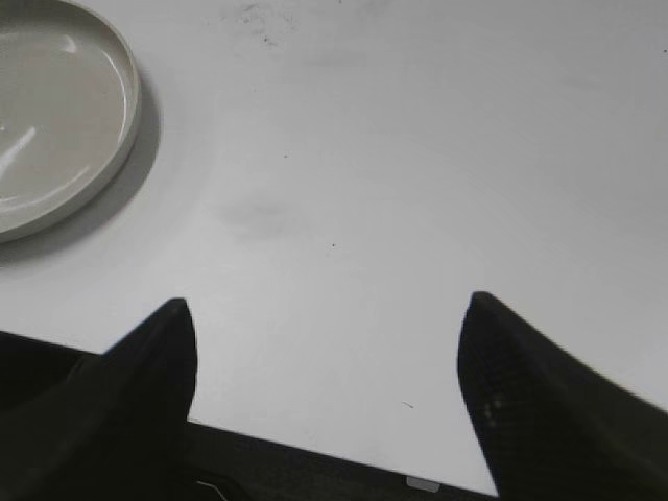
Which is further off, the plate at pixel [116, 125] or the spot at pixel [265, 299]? The plate at pixel [116, 125].
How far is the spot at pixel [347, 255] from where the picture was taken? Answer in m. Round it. 0.34 m.
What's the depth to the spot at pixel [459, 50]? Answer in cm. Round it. 42 cm.
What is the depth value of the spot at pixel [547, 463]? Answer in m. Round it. 0.08 m.
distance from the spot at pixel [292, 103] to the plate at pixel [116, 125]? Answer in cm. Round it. 13 cm.
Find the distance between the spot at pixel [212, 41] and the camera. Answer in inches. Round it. 17 in.
